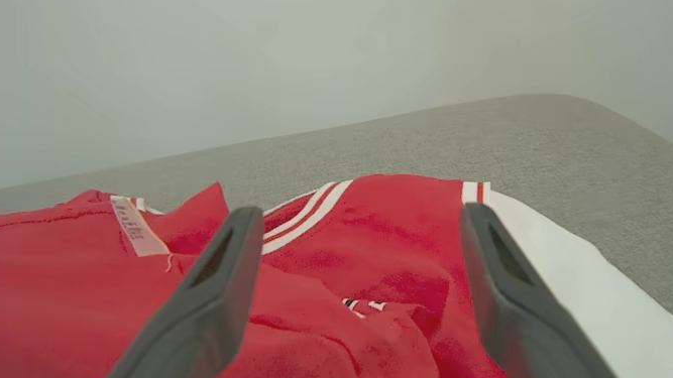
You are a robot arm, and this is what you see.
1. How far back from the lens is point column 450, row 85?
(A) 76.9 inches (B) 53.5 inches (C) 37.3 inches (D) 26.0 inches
D
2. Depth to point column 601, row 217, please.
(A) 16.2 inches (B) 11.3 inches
B
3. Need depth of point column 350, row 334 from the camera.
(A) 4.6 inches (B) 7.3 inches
B
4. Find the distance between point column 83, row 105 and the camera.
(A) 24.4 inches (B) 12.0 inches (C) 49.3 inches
A
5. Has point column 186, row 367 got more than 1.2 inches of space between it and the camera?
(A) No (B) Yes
B
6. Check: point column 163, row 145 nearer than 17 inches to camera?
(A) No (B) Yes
A
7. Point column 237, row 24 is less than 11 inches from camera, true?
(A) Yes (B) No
B
